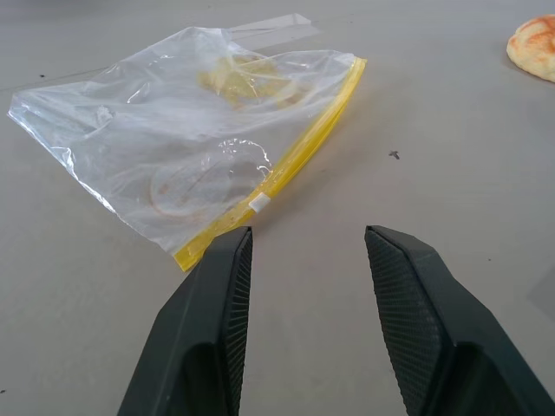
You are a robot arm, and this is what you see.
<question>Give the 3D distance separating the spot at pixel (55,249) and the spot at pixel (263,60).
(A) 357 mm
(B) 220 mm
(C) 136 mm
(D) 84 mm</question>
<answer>B</answer>
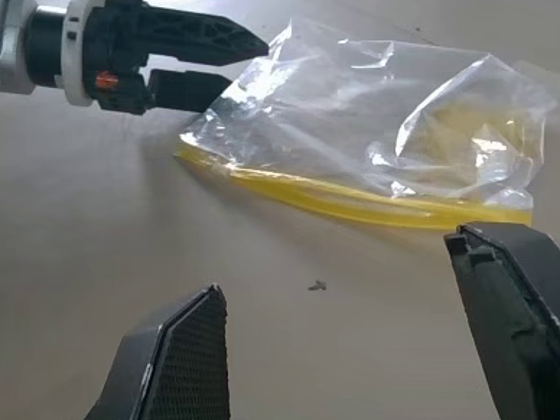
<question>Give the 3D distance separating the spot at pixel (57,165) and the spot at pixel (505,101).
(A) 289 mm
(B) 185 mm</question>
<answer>A</answer>
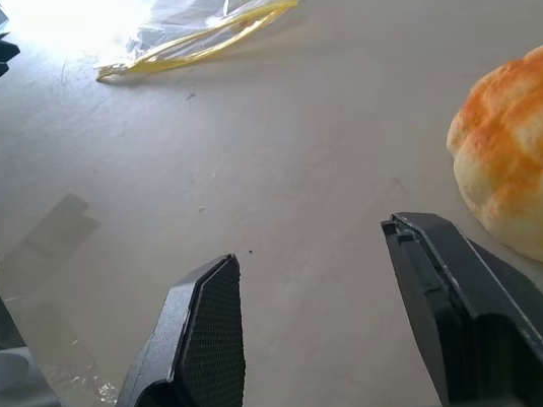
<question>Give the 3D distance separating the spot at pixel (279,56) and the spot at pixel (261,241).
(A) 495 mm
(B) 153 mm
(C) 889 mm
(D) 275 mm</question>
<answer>B</answer>
